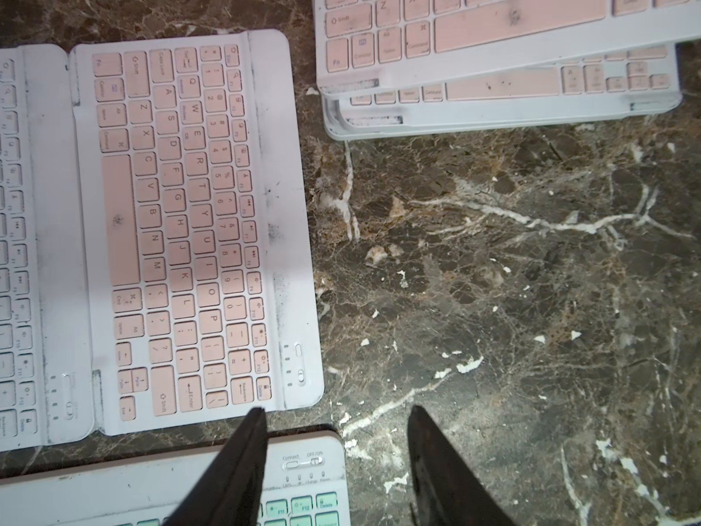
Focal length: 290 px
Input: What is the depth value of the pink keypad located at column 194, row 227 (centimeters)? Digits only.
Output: 20.1
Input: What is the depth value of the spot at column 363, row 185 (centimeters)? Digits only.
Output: 21.9
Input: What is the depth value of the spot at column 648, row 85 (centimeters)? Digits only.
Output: 21.1
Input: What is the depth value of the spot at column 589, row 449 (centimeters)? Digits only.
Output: 23.4
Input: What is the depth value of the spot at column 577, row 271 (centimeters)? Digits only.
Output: 23.7
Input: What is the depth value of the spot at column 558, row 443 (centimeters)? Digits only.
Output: 23.1
